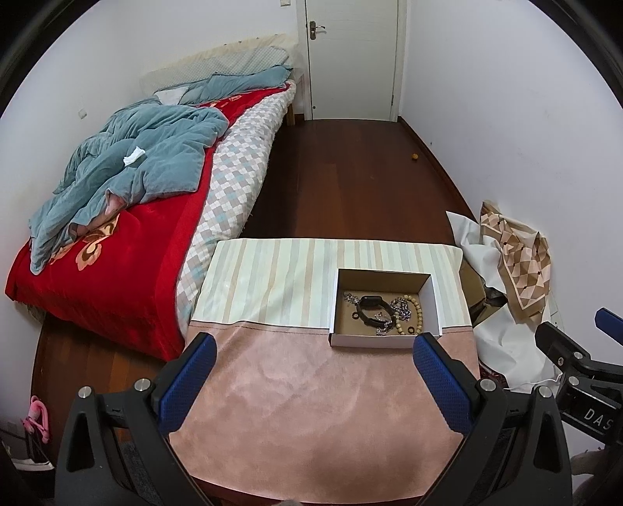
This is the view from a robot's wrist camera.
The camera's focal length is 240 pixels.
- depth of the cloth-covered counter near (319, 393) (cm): 35.2
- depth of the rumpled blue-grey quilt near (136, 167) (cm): 59.7
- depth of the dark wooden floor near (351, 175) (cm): 143.7
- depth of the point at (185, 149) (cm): 62.3
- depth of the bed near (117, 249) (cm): 47.6
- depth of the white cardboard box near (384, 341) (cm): 35.9
